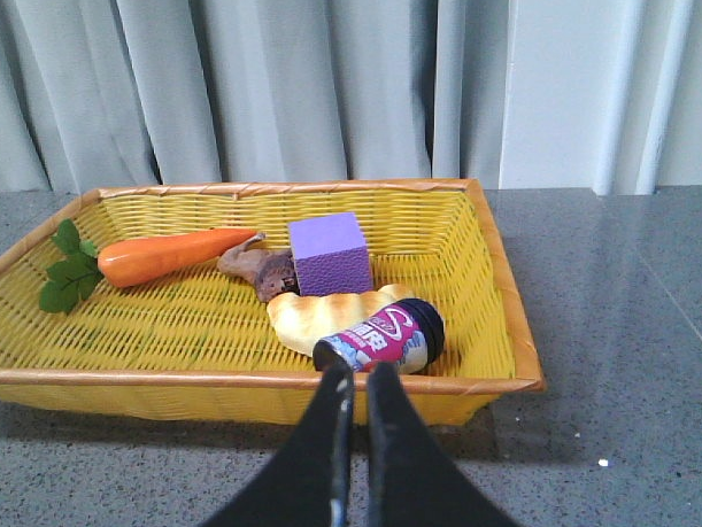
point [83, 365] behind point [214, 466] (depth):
7.3 centimeters.
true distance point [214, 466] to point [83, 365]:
14.4 centimeters.
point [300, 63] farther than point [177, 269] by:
11.8 centimeters.
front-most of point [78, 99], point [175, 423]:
Point [175, 423].
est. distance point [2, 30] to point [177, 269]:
40.8 centimeters.
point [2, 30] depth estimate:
66.6 centimeters.
